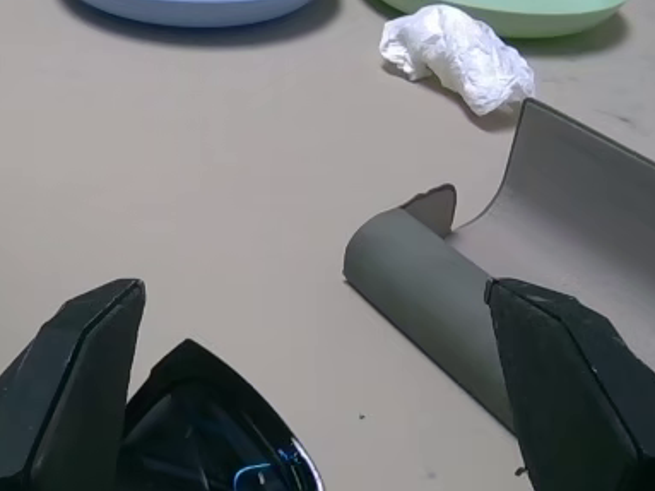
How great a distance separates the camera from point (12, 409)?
81 mm

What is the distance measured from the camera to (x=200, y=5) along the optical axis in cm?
37.2

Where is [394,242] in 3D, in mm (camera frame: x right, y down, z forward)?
(22, -1, 230)

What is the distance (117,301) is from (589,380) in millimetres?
71

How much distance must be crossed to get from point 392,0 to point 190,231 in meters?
0.262

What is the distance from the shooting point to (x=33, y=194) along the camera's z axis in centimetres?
25.4

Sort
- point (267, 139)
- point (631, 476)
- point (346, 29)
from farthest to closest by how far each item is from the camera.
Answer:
1. point (346, 29)
2. point (267, 139)
3. point (631, 476)

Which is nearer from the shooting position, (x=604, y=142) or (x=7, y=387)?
(x=7, y=387)

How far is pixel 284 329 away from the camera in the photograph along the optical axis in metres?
0.222

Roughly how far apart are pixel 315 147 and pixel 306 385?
0.450 feet

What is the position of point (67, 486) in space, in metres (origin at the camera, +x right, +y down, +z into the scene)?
(-0.033, 0.031, 0.082)

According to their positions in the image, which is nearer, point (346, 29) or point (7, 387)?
point (7, 387)

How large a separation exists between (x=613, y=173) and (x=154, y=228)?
164 millimetres

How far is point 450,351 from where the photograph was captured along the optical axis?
0.707 feet

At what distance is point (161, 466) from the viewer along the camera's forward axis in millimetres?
172

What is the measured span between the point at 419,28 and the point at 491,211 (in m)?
0.131

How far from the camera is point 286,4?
1.316ft

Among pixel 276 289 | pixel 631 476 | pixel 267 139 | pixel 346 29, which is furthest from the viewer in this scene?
pixel 346 29

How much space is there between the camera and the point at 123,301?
0.110m

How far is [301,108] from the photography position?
0.339m

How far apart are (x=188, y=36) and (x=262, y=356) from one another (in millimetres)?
241

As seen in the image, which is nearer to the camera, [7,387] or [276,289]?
[7,387]

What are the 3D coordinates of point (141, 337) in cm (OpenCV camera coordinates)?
(-5.9, 2.9, 20.8)
